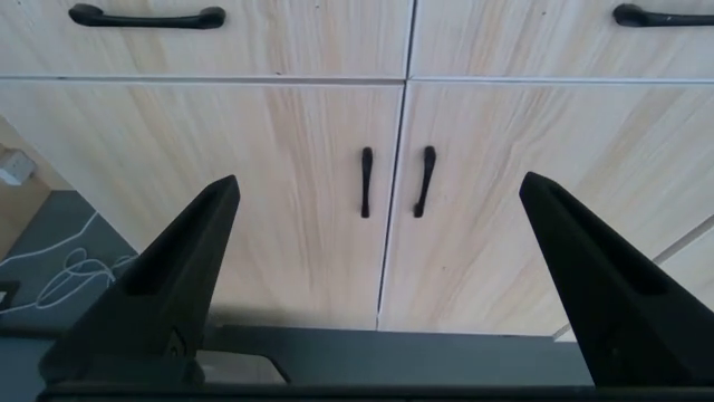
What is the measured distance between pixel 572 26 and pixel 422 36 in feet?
0.451

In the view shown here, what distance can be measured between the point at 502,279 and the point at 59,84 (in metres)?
0.795

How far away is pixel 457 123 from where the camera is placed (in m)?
0.418

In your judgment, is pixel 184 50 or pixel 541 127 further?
pixel 541 127

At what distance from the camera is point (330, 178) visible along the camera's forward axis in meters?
0.492

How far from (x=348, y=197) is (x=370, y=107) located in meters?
0.166

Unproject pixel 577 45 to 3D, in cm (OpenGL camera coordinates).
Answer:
(21.1, 14.8, -34.5)

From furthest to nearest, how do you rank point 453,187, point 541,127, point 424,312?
point 424,312
point 453,187
point 541,127

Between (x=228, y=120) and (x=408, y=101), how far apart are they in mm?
199

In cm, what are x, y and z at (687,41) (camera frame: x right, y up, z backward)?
(31.9, 15.2, -34.8)

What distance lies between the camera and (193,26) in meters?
0.305

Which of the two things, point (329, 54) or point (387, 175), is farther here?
point (387, 175)

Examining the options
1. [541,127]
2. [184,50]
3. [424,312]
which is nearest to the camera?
[184,50]

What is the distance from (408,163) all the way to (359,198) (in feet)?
0.316

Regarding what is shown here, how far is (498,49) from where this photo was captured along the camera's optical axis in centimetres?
34.5

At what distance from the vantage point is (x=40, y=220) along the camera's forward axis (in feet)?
3.964

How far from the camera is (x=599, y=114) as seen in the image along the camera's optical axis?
414 millimetres

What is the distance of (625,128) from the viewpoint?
1.417 feet

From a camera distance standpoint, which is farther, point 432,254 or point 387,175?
point 432,254

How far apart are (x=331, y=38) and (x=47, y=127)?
35.4 cm

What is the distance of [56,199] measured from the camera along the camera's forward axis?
1247 millimetres

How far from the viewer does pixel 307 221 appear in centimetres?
58.3

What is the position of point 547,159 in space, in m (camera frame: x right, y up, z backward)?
(0.250, 0.054, -0.473)
